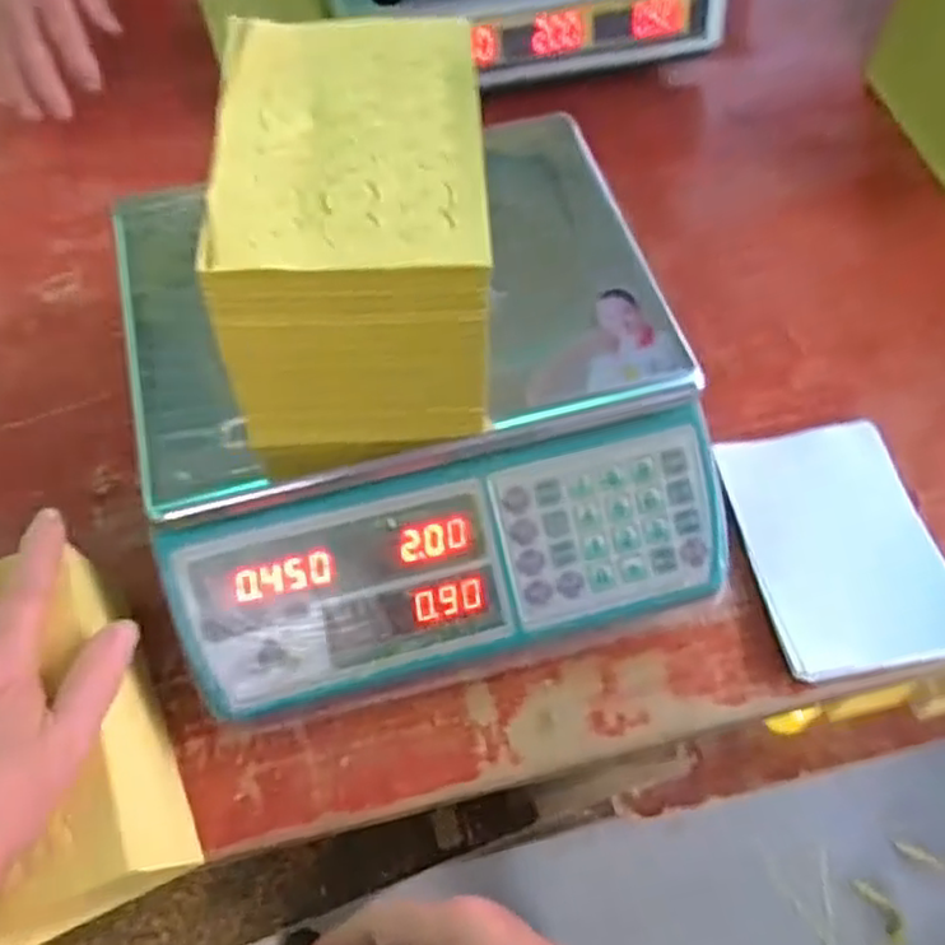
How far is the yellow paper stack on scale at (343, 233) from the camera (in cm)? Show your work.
Endpoints: (351, 18), (348, 445)
True span ≈ 21.0 cm
Apparent span = √((351 − 348)² + (445 − 18)²) = 427 px
Focal length ≈ 830 px
Depth = focal length × true span ÷ apparent span = 830 × 21.0 ÷ 427 = 40.8 cm
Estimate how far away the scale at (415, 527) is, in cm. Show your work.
Endpoints: (138, 473), (699, 364)
True span ≈ 33.9 cm
Apparent span = √((699 − 138)² + (473 − 364)²) = 571 px
Depth = focal length × true span ÷ apparent span = 830 × 33.9 ÷ 571 = 49.3 cm
